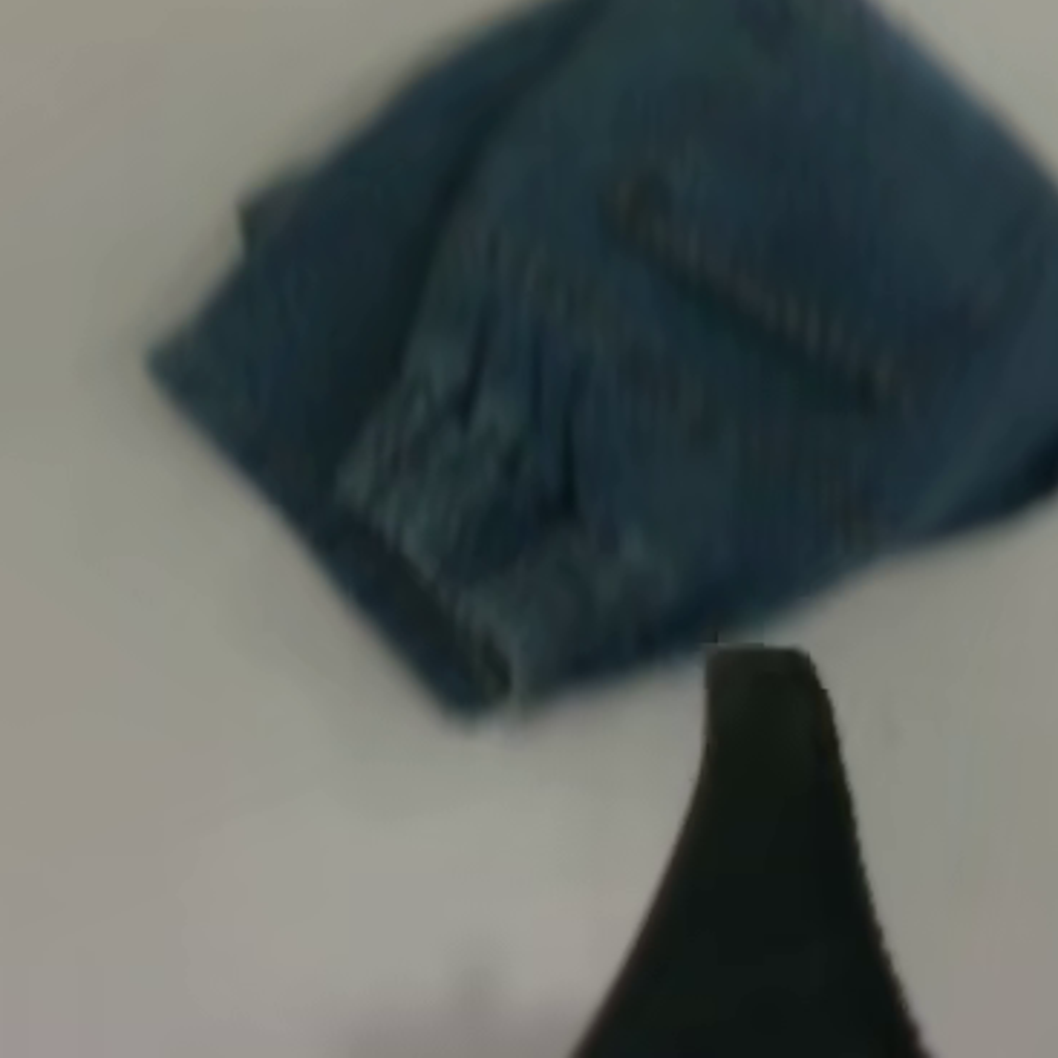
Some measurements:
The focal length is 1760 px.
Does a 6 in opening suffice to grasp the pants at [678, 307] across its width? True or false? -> False.
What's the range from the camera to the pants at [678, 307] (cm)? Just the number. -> 55.2
